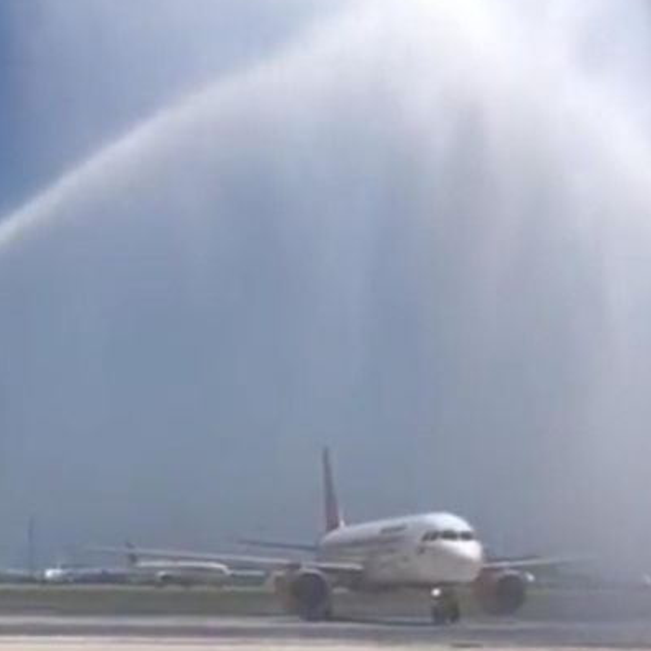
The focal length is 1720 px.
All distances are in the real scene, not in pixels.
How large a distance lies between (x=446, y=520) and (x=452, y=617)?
4.03 meters

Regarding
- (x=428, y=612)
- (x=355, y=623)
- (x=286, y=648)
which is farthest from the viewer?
(x=428, y=612)

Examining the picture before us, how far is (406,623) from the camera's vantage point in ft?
189

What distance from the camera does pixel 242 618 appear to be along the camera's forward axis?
196 feet

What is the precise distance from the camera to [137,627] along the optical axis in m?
46.2

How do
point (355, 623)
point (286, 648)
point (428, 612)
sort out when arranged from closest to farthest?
point (286, 648), point (355, 623), point (428, 612)

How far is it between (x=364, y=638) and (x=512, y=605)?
21.2 metres

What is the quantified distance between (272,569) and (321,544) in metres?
2.37

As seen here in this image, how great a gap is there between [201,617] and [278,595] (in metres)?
2.90

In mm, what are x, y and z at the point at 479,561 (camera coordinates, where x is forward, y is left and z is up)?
(59774, -5363, -8239)

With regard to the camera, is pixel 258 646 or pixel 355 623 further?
pixel 355 623

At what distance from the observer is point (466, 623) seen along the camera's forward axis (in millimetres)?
56675

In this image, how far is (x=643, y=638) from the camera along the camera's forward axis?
42.6 meters

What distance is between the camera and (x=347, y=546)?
219ft

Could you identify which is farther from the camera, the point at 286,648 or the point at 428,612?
the point at 428,612

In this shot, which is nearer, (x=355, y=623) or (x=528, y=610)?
(x=355, y=623)

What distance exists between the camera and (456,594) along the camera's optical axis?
197ft

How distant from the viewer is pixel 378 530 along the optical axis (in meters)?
63.3

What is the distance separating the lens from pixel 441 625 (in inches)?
2168

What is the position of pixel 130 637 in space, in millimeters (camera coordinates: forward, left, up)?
(39404, 4470, -7155)

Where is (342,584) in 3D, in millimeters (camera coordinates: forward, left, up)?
(64477, -650, -9745)

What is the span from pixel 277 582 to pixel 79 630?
1910cm

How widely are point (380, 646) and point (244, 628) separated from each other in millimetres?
10788
